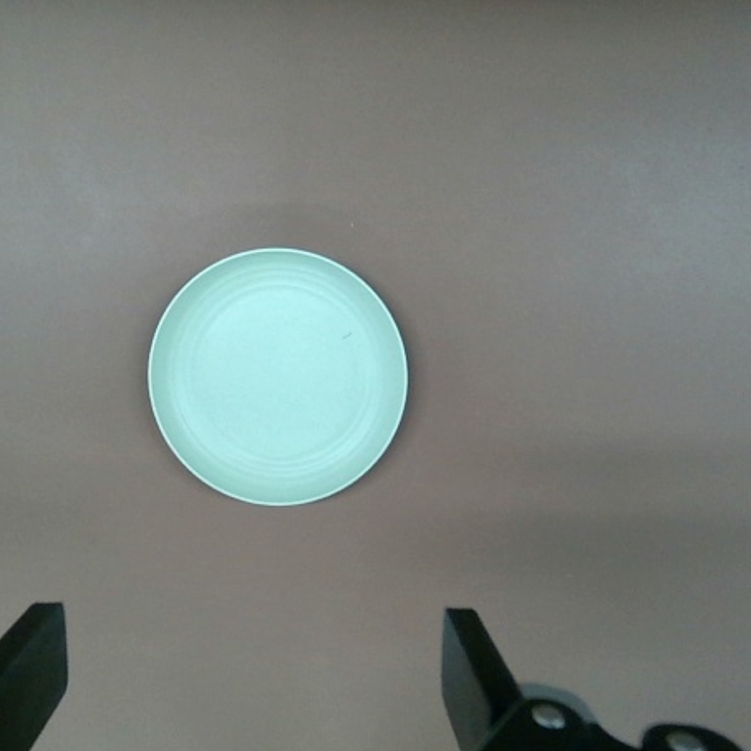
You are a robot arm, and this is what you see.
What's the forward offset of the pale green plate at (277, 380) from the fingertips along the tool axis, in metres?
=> It's 0.419 m.
